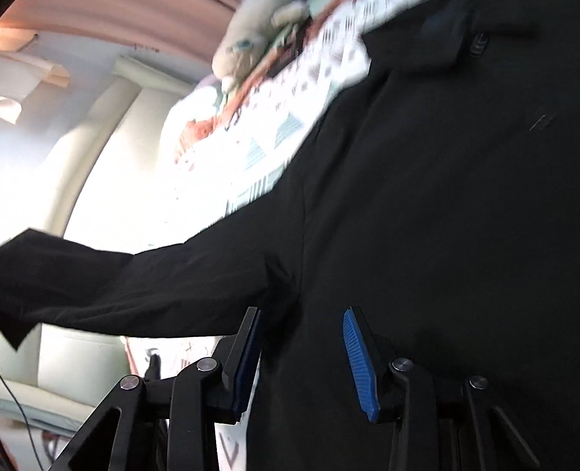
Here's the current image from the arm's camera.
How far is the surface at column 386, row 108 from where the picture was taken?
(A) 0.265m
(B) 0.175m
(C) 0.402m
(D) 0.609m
B
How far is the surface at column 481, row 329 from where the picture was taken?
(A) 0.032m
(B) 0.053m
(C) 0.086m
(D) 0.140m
C
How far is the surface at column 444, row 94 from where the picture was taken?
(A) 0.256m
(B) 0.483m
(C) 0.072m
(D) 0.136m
D
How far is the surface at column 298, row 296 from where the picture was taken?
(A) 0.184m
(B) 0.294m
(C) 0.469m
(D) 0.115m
A
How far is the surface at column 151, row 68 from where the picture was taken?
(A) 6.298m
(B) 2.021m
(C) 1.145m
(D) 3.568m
C
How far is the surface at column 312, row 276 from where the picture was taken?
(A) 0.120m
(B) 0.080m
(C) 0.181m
C
